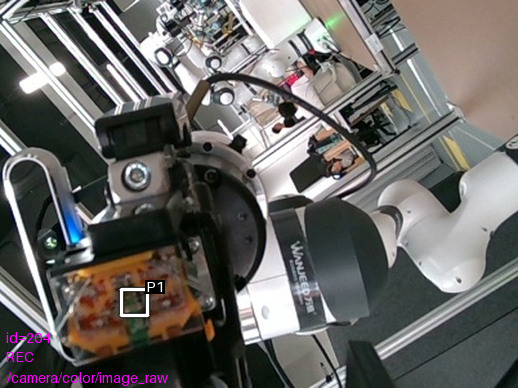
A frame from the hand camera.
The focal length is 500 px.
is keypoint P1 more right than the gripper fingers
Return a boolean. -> False
